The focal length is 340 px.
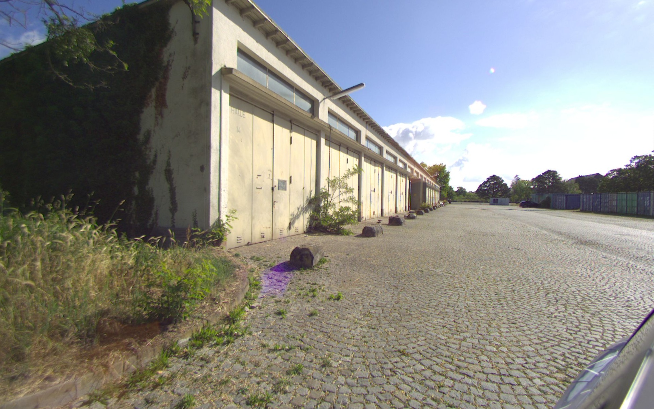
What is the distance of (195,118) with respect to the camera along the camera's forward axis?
7.28 meters

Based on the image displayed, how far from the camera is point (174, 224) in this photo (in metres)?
7.50

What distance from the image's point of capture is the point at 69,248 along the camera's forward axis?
3616mm

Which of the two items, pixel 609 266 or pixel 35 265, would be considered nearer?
pixel 35 265

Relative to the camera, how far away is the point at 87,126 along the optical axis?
7.91 m

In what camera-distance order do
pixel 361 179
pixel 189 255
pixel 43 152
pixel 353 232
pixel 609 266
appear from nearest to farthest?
pixel 189 255, pixel 609 266, pixel 43 152, pixel 353 232, pixel 361 179

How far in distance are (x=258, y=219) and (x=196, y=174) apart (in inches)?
89.1

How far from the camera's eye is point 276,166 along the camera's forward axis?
32.8ft

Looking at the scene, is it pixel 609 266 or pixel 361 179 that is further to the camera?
pixel 361 179

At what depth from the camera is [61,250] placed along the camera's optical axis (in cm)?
375

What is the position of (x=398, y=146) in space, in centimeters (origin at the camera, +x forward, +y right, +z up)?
(2853, 640, 438)

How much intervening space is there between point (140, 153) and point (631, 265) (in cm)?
1188

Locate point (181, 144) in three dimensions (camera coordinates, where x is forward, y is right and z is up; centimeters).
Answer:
(743, -311, 118)

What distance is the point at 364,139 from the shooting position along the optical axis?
62.1ft

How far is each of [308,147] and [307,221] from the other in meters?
2.59

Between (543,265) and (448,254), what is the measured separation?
1.96 metres

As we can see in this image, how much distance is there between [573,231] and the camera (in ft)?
54.7

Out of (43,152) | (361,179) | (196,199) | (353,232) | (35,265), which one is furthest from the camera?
(361,179)

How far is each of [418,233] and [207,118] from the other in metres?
8.76

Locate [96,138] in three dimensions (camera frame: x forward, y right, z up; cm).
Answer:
(854, -570, 151)

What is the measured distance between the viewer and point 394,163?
87.6ft

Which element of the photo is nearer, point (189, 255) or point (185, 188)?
point (189, 255)

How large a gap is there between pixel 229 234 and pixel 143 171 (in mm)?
2355
